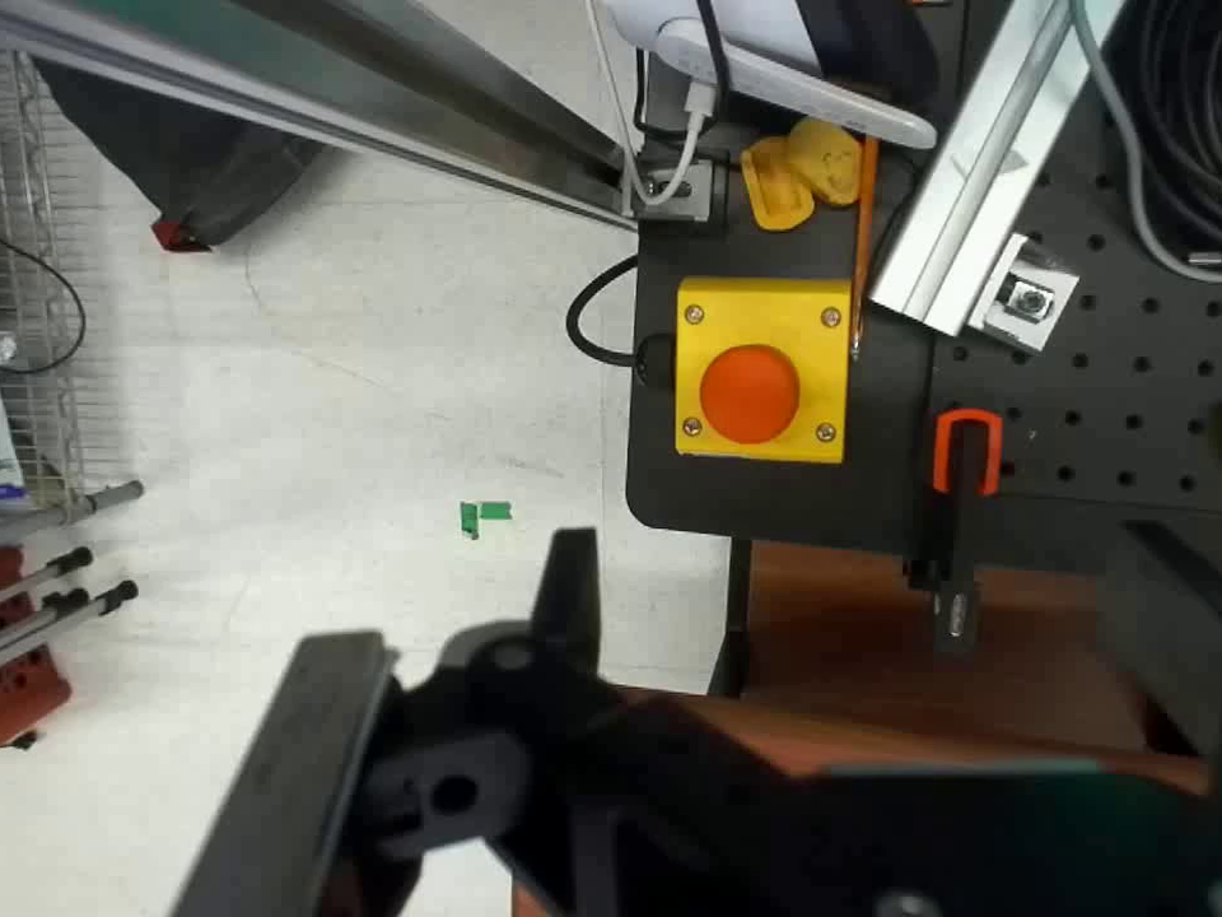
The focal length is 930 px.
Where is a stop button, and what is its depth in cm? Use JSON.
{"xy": [751, 394], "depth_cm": 35.5}
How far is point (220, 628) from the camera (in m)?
1.381
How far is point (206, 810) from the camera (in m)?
1.445
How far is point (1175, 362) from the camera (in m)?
0.395
